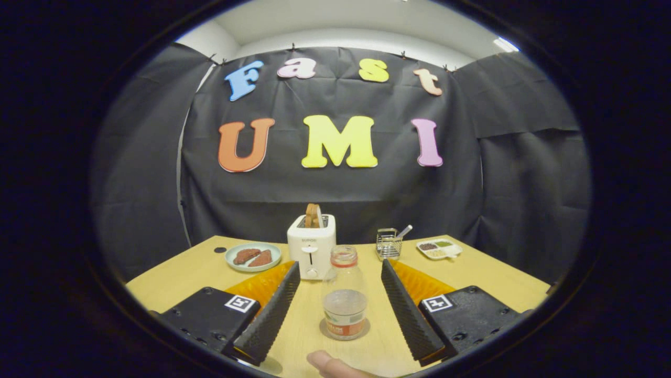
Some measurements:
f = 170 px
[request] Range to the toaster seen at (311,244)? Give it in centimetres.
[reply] roughly 38.1 cm
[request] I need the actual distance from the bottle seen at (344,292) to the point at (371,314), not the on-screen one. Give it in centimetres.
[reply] roughly 17.5 cm
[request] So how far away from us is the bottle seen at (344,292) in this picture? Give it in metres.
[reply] roughly 0.157 m
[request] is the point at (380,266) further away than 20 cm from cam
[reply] yep
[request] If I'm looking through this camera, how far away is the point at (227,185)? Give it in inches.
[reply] roughly 27.9 in
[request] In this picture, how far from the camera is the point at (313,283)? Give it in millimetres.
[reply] roughly 366 mm
